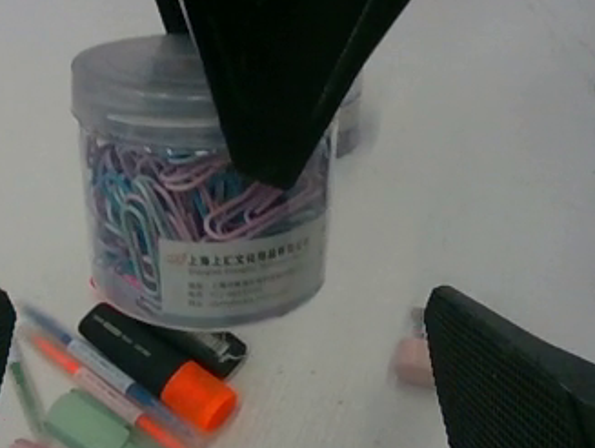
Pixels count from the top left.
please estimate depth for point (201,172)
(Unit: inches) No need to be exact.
Approximately 5 in

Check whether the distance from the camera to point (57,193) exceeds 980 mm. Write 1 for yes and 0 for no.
0

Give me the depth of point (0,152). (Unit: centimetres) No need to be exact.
Approximately 51 cm

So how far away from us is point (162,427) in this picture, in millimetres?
Approximately 366 mm

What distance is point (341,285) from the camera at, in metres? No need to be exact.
Approximately 0.41 m

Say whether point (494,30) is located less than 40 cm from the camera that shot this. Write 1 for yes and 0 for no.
0

